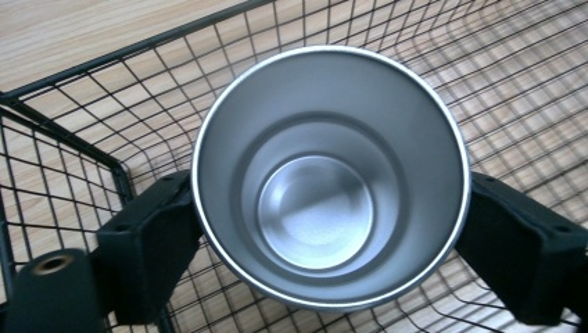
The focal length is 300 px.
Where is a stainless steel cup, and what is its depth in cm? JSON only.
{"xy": [332, 168], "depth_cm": 13.0}
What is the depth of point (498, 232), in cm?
6.9
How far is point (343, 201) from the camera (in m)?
0.129
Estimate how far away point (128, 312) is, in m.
0.063
